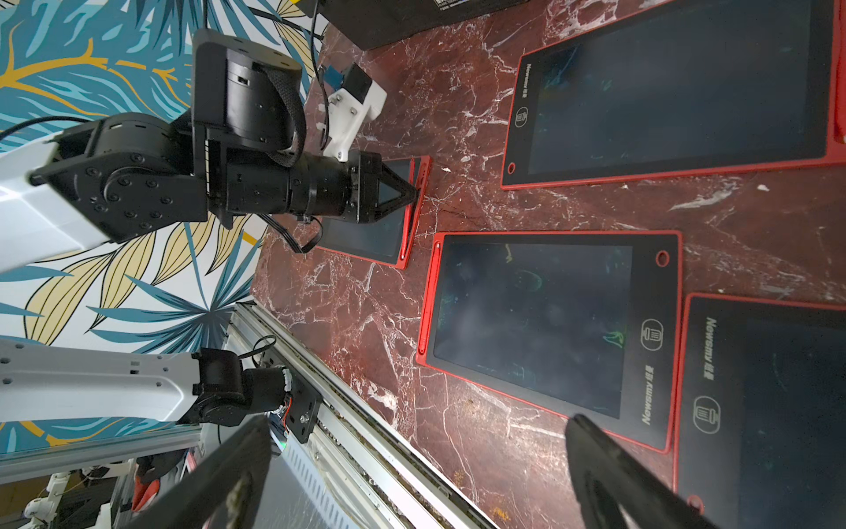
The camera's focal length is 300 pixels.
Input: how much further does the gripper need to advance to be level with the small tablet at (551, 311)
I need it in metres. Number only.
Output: 0.152
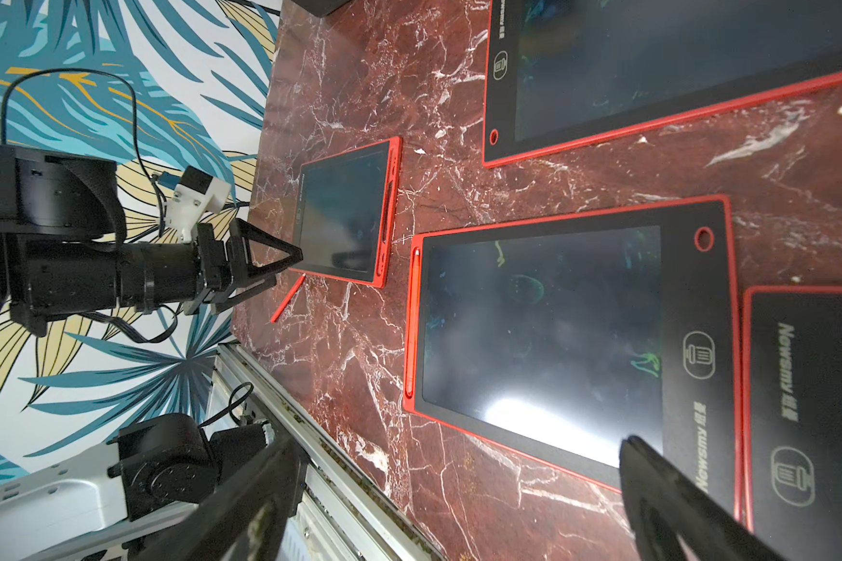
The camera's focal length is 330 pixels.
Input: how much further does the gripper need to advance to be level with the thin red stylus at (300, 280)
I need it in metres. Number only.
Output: 0.327
